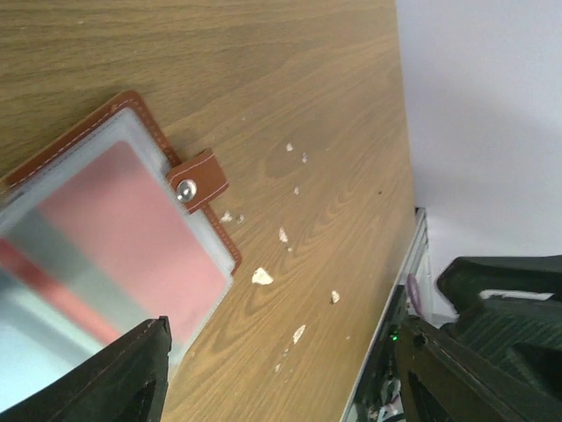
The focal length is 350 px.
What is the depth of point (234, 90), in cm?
19.1
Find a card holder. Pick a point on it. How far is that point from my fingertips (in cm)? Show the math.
Where the fingertips would meet: at (282, 338), depth ≈ 9.5 cm
Card holder: at (111, 232), depth ≈ 12.1 cm
Ahead = object depth - fingertip depth = 12.1 - 9.5 = 2.6 cm
Right of the fingertips ≈ -6.0 cm
Down from the fingertips ≈ -2.8 cm
Straight-line distance = √(ahead² + right² + down²) = √(2.6² + (-6.0)² + (-2.8)²) = 7.1 cm
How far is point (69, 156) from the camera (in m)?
0.109
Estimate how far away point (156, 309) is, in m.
0.139
